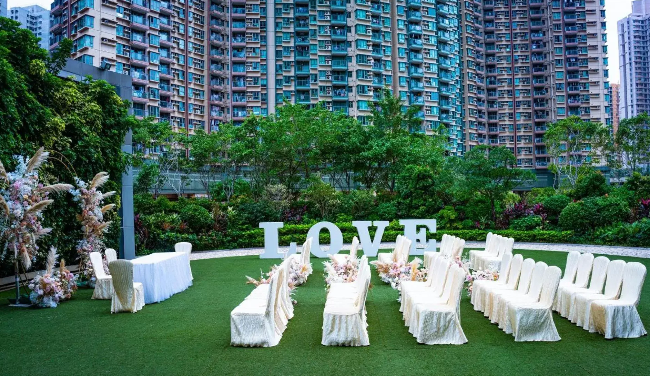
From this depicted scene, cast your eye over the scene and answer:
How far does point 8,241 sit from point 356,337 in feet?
20.7

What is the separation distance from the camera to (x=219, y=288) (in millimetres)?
10049

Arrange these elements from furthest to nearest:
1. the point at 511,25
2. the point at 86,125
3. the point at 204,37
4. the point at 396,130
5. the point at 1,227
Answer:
the point at 511,25 → the point at 204,37 → the point at 396,130 → the point at 86,125 → the point at 1,227

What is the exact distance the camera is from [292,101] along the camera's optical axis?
50930mm

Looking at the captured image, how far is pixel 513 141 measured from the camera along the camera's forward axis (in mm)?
60268

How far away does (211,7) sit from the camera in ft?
166

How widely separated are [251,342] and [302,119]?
20.1 meters

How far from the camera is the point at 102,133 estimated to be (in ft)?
40.7

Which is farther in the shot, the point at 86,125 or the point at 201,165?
the point at 201,165

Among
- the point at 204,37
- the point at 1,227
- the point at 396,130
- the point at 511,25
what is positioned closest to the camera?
the point at 1,227

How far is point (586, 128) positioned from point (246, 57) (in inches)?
1274

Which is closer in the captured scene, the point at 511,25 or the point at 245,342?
the point at 245,342

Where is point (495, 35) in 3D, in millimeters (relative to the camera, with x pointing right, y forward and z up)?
(21406, 61700, 19093)

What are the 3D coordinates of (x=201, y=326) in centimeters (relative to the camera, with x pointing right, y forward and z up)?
(-169, 684, -190)

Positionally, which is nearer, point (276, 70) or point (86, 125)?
point (86, 125)

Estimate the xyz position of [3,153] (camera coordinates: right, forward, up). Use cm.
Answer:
(-578, 902, 62)

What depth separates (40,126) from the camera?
10427mm

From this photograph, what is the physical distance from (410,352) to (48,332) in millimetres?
4817

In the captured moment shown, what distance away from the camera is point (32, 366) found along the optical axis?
17.1 feet

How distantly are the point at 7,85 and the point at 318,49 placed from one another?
44240 mm

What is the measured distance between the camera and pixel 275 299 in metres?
6.24

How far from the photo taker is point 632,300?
18.8 feet

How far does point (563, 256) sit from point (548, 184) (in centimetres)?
4517
